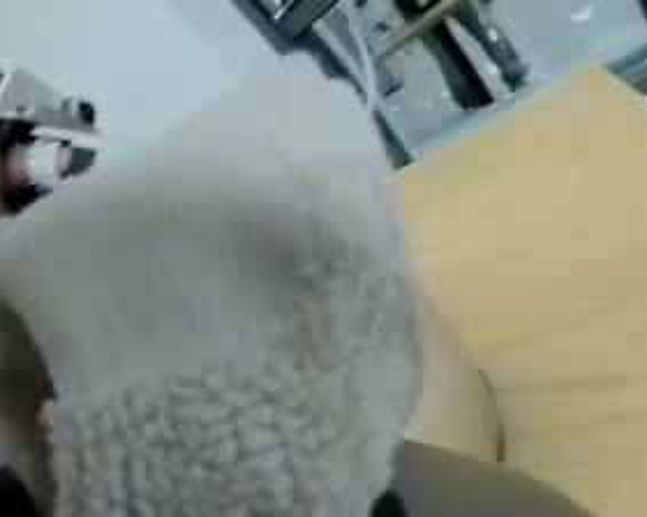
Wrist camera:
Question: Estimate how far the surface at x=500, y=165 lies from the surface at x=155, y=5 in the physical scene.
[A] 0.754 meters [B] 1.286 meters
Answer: A

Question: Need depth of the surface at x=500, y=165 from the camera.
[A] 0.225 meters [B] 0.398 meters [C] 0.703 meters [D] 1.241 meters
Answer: B

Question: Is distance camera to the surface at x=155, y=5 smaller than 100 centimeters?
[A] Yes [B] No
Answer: A

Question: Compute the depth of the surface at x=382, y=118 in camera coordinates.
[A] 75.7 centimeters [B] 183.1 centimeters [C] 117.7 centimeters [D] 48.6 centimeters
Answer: C

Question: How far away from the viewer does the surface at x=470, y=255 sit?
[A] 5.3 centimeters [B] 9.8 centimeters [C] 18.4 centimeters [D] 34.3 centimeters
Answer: D

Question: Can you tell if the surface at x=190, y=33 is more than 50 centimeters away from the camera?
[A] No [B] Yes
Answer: B

